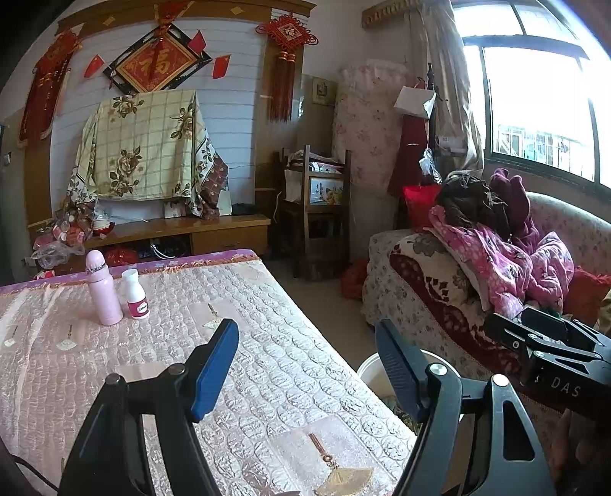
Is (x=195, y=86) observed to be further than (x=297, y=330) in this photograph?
Yes

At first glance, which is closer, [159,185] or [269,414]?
[269,414]

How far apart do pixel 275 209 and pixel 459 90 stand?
1719 mm

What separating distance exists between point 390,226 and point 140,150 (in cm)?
189.5

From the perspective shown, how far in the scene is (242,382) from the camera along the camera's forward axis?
12.58 inches

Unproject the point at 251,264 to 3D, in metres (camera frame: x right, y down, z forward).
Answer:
(-0.174, 0.009, 0.746)

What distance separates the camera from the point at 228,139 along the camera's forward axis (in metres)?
1.521

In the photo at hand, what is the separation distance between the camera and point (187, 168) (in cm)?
130.5

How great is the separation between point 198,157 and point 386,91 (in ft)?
4.691

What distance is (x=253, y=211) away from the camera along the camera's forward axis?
1.735m

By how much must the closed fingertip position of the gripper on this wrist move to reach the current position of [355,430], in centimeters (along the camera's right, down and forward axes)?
(6.8, 19.0, 11.8)

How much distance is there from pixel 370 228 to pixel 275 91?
1344 millimetres

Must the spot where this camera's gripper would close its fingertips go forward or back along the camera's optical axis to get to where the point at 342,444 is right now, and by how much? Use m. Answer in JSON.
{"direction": "forward", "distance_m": 0.099}

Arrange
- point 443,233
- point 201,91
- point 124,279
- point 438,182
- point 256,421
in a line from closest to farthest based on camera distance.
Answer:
point 256,421, point 124,279, point 443,233, point 438,182, point 201,91

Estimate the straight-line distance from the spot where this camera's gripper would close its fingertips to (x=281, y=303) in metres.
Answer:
0.426

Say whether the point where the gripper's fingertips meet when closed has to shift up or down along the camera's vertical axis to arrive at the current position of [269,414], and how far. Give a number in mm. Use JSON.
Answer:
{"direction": "down", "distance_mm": 174}

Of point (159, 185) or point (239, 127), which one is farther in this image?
point (239, 127)

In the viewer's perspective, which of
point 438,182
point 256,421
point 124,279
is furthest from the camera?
point 438,182

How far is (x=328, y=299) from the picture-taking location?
142.1cm

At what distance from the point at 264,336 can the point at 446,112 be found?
1.767m

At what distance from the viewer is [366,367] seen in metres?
0.479

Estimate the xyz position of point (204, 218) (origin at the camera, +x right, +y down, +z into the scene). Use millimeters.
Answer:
(-693, -303, 1504)

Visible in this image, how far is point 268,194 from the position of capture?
5.907 feet

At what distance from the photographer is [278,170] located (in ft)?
5.745

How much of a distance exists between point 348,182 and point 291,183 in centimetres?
40.7

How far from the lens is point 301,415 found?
0.273m

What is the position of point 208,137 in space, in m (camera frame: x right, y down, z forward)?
(-0.665, -0.858, 1.352)
